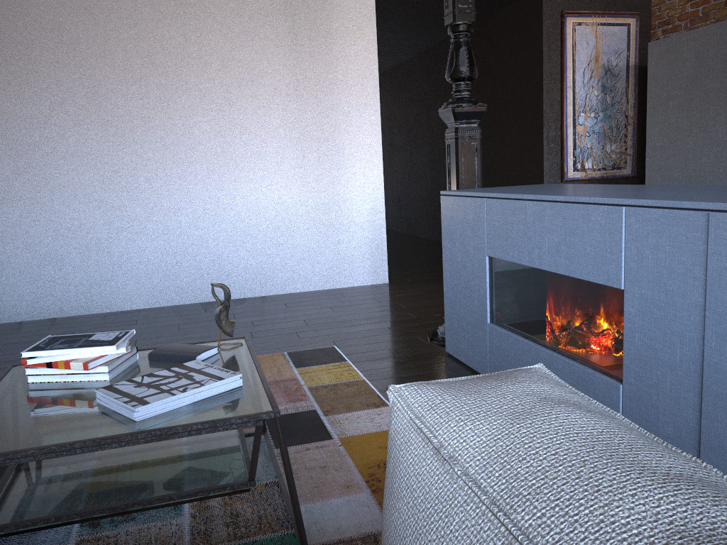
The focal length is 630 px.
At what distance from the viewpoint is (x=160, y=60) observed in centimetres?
464

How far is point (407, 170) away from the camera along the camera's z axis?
8999 millimetres

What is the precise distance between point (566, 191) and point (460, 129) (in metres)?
1.06

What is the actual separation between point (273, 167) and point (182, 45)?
1.10m

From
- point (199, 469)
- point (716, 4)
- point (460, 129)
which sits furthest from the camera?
point (716, 4)

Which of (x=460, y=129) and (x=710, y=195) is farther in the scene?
(x=460, y=129)

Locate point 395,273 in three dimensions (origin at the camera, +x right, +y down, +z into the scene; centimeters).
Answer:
(30, -3, 584)

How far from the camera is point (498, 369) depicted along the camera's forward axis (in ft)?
8.87

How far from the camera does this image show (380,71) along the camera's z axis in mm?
9519

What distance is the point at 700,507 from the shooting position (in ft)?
1.81

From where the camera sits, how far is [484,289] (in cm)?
276

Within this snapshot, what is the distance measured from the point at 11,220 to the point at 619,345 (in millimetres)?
4246

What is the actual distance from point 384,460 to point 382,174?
3.46m

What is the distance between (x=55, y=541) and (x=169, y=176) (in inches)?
136

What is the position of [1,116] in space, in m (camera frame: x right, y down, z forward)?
(-2.54, -1.12, 4.41)

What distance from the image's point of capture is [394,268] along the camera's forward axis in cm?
613

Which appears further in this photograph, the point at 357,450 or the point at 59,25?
the point at 59,25

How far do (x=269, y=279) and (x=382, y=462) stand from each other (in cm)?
319

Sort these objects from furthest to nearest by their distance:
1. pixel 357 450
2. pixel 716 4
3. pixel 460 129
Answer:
pixel 716 4, pixel 460 129, pixel 357 450

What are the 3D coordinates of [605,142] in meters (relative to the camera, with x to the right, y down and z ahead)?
(2.20, -1.21, 5.71)

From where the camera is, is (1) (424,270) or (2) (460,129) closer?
(2) (460,129)

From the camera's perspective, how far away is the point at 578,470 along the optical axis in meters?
0.63

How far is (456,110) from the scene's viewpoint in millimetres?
3250
